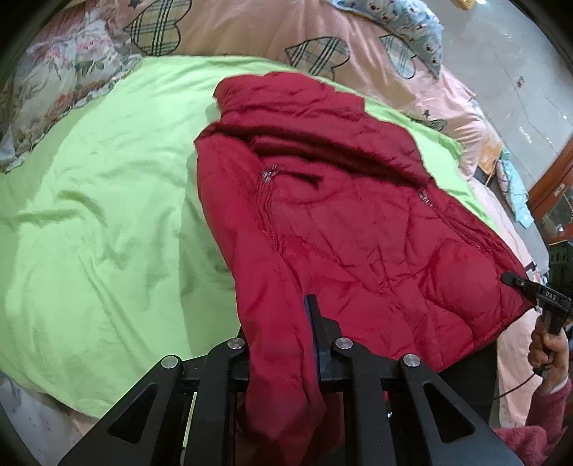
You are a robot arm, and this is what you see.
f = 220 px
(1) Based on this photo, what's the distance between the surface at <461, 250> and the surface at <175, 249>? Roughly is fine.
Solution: 17 inches.
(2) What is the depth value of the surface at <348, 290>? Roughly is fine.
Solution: 10 inches.
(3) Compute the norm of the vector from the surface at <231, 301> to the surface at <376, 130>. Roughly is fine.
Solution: 16 inches.
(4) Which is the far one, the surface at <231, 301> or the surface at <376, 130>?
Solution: The surface at <376, 130>.
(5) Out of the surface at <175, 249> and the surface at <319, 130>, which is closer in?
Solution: The surface at <175, 249>.
